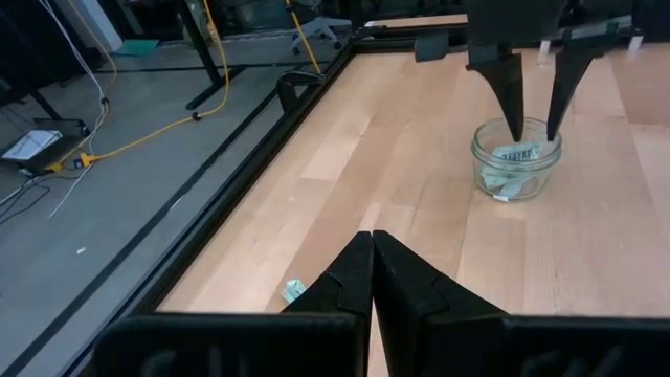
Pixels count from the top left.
For my depth test, please say which of pixel [243, 233] and pixel [173, 83] is the farther object. Pixel [173, 83]
For my depth test, please say which of pixel [179, 118] and pixel [70, 294] is the farther object. Pixel [179, 118]
For my depth test, please say which of pixel [68, 254] and pixel [276, 155] is the farther object. Pixel [68, 254]
Is pixel [615, 278] less than 0.1 m out from the lens? (yes/no) No
Distance from pixel [179, 118] to pixel [173, 83]? No need to be exact. About 0.9 m
Please determine how far apart pixel [243, 233] and pixel [70, 294] are. No need to be exact. About 1.7 m
